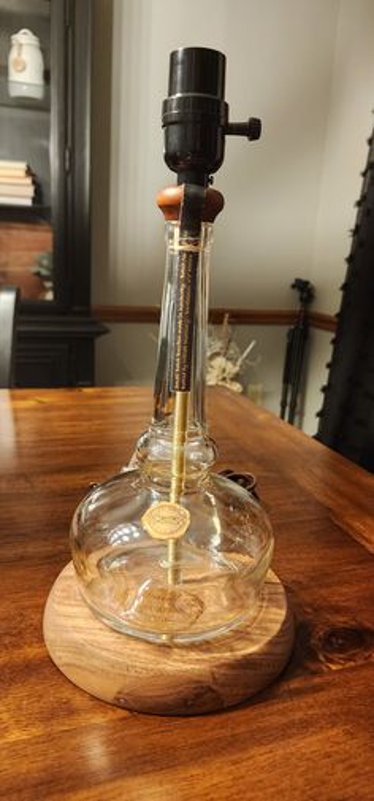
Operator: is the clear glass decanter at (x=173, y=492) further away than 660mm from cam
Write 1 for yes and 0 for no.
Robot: 0
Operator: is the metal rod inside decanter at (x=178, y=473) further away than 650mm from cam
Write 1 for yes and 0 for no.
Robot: 0
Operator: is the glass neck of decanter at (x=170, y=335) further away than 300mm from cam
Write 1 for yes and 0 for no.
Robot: 1
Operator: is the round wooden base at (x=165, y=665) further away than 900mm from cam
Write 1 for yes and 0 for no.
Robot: 0
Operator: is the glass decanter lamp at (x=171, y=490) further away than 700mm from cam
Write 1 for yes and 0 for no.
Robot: 0
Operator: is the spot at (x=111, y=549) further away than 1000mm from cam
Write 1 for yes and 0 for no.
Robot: 0
